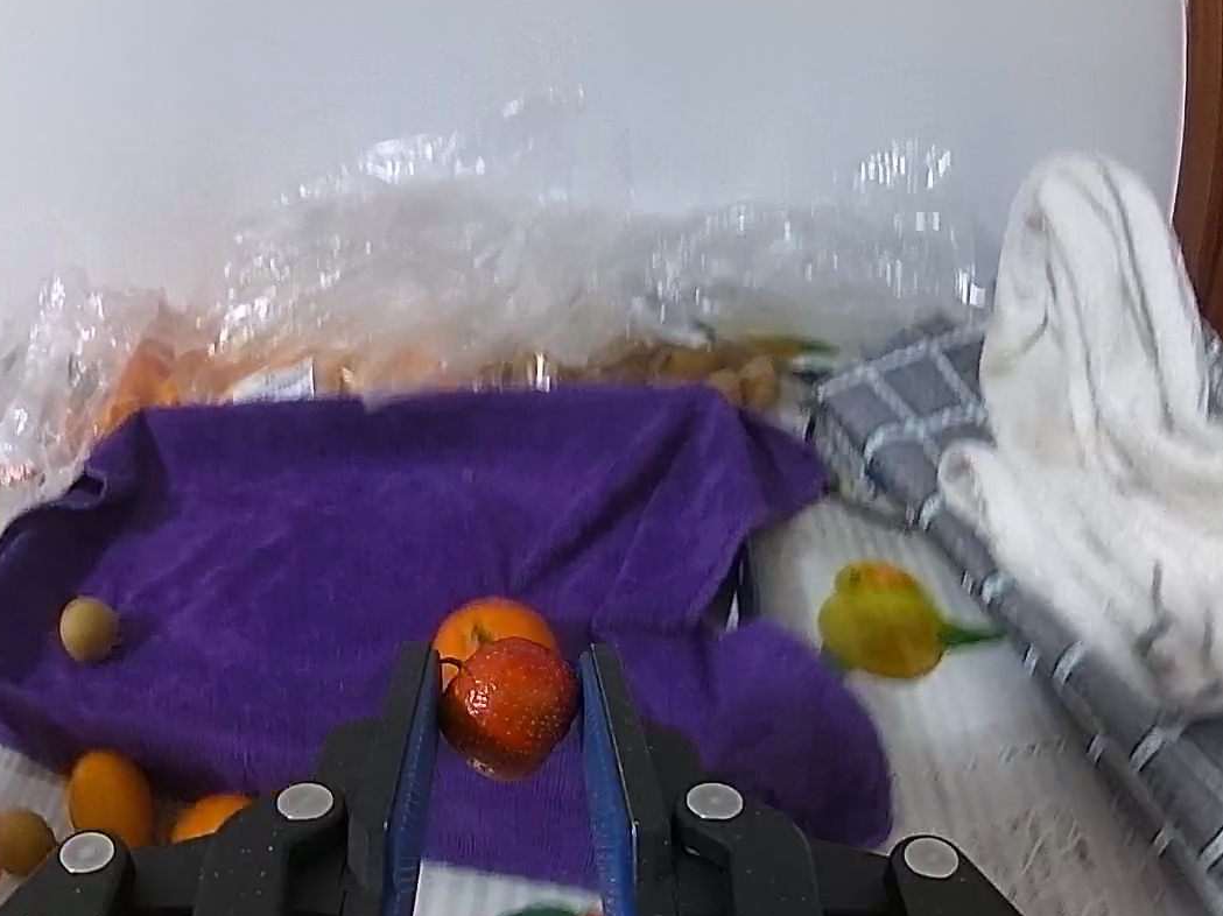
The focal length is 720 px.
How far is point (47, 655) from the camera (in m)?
0.275
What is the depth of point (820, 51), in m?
0.325
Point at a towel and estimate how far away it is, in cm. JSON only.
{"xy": [264, 550], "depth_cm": 31.8}
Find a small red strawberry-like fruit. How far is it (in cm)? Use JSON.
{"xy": [510, 702], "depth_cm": 10.5}
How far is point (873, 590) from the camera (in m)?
0.256
